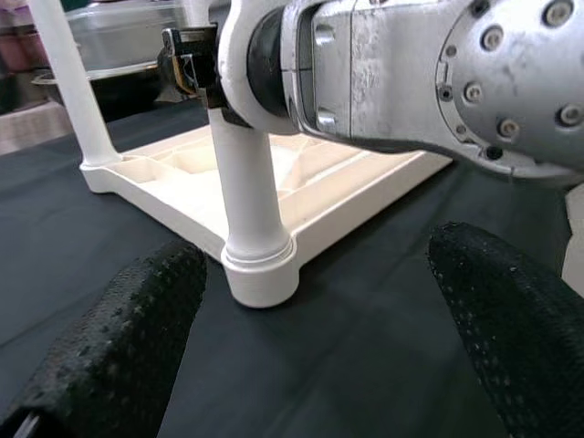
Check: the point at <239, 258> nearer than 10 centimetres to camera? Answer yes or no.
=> No
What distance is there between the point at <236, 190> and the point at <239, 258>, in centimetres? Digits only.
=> 4.8
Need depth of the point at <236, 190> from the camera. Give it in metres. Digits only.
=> 0.224
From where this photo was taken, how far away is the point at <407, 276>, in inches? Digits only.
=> 10.9
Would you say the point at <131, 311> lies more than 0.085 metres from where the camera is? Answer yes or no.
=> No
